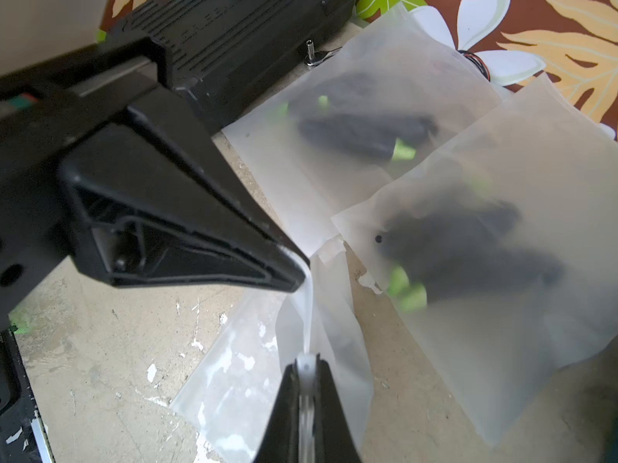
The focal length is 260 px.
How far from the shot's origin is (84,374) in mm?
307

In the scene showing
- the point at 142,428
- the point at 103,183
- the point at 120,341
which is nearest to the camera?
the point at 103,183

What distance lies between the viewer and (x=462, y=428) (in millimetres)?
251

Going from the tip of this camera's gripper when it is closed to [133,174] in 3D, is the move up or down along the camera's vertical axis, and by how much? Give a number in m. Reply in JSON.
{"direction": "up", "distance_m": 0.065}

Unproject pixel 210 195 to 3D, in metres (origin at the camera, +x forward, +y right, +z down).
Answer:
(0.083, -0.032, -0.011)

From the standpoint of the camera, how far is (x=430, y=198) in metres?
0.30

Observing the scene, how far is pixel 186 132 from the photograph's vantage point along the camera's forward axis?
8.5 centimetres

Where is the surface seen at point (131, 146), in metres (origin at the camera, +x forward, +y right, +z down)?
(0.071, -0.049, -0.022)

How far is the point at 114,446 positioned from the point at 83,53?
0.36 meters

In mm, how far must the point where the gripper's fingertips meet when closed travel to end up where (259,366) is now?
220

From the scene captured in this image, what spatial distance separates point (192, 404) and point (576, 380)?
0.39 m

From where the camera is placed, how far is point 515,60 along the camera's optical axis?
0.39 metres

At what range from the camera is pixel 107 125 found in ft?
0.23

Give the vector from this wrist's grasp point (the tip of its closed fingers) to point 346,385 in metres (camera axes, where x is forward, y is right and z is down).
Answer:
(0.028, 0.020, 0.017)

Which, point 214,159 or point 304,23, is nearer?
point 214,159

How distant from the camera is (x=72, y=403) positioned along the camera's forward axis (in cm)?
29.6

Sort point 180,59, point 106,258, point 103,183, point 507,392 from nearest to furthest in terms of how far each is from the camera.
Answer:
point 103,183 < point 106,258 < point 507,392 < point 180,59

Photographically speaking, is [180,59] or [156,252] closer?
[156,252]

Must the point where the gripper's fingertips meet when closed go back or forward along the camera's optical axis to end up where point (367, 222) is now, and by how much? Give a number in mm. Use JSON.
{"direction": "forward", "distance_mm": 203}

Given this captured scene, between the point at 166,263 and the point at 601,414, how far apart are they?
37.9 centimetres

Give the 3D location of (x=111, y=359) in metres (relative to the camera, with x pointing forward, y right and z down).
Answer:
(0.309, -0.241, 0.145)

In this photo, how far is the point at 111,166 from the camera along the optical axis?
6.6 centimetres

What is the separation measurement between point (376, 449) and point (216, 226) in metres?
0.28

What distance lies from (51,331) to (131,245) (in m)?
0.38

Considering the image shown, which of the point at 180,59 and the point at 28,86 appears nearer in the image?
the point at 28,86

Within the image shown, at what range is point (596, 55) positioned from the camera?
0.33m
